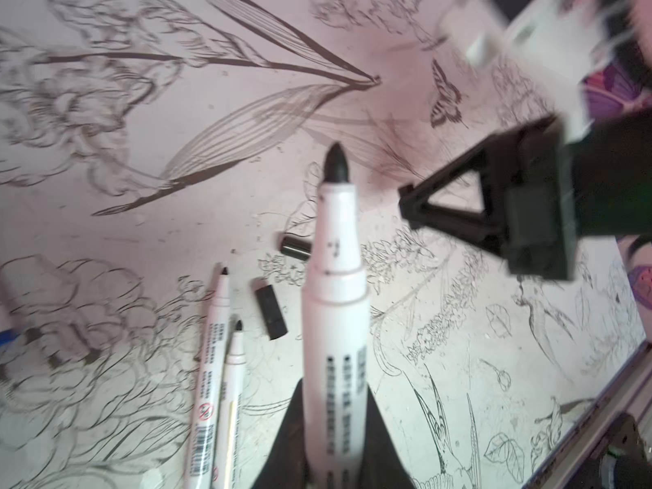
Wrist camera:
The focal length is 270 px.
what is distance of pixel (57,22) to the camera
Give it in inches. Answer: 6.8
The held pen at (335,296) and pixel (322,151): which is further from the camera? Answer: pixel (322,151)
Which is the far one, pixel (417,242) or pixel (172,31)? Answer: pixel (417,242)
